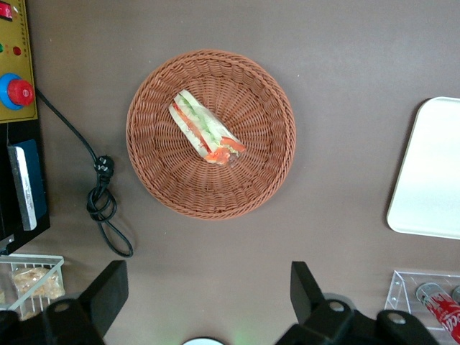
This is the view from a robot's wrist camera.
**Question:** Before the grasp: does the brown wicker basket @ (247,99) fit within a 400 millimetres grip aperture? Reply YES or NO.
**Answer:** YES

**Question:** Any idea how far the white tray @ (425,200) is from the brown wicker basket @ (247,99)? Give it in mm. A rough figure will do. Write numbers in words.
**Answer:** four hundred five millimetres

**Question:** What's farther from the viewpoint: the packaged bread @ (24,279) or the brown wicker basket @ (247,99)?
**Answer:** the packaged bread

